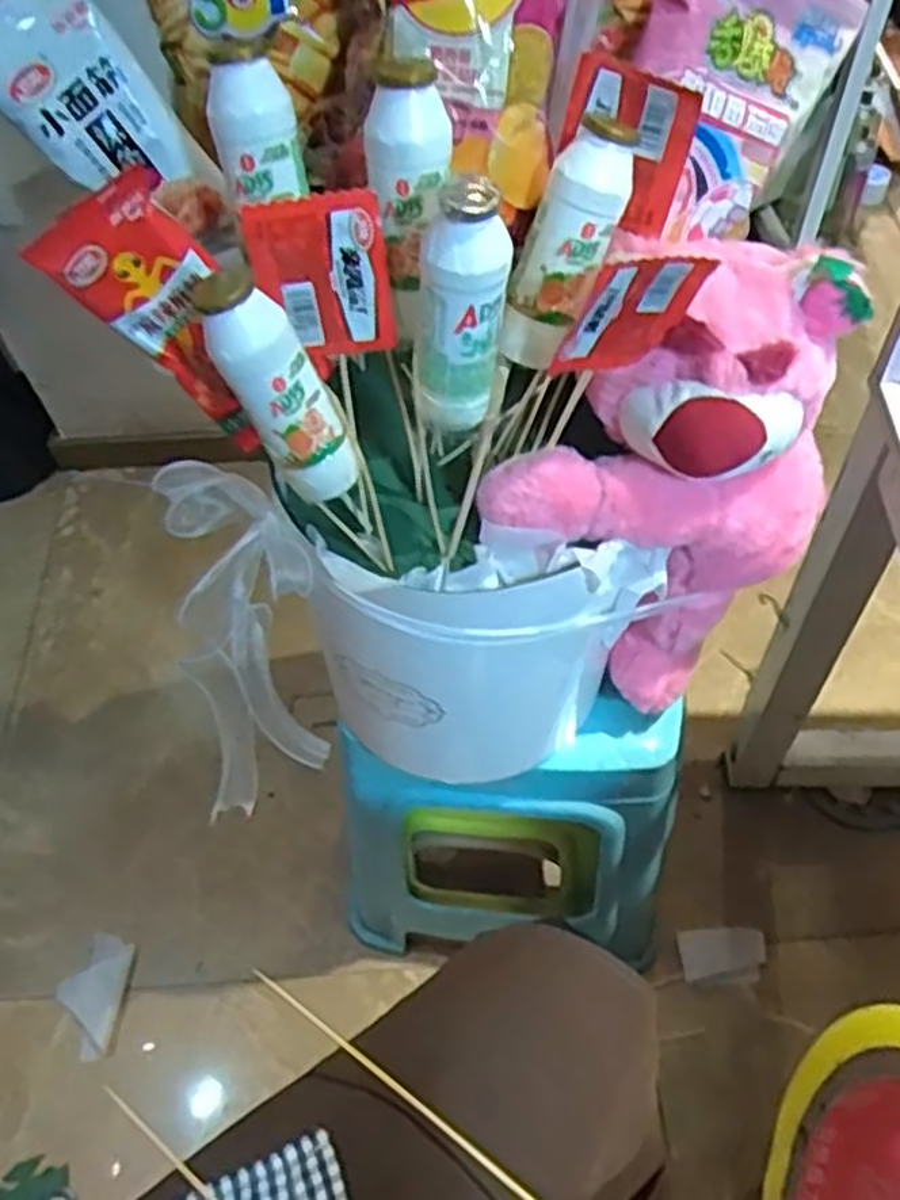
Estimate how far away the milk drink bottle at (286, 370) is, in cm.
41.3
